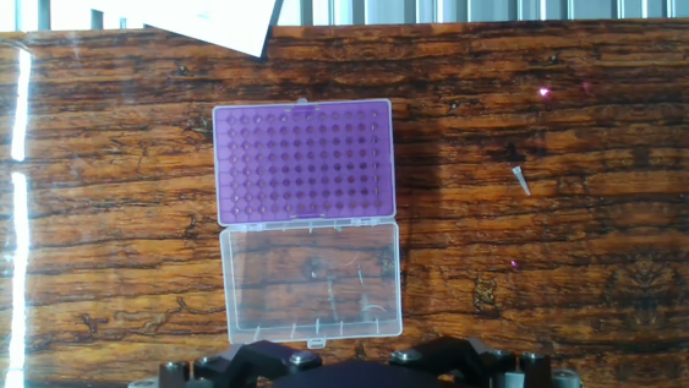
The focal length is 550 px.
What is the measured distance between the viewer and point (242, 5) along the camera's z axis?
0.423 metres

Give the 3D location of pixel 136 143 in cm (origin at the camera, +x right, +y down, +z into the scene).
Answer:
(-15.8, -3.8, 42.8)

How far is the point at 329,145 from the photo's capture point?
0.380 metres

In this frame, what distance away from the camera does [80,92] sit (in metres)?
0.429

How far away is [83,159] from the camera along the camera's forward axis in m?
0.429

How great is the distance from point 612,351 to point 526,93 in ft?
0.688

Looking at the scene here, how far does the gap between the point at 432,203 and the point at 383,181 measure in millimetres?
63

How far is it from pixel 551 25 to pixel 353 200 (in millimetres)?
208

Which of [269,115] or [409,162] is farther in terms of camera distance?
[409,162]

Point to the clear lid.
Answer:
[311,279]

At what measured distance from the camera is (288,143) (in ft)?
1.250

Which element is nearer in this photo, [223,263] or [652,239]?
[223,263]

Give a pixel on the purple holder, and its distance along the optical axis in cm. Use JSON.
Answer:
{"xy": [304, 162], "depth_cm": 38.0}

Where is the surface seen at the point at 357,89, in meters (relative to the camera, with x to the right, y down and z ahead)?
(0.010, -0.080, 0.425)

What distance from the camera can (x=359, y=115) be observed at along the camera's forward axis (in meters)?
0.381

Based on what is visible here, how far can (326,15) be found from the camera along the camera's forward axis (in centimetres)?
42.6

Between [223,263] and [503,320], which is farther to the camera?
[503,320]

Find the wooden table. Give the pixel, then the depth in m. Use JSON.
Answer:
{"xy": [607, 294], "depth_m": 0.422}

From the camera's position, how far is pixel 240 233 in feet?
1.383

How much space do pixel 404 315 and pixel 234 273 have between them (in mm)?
133
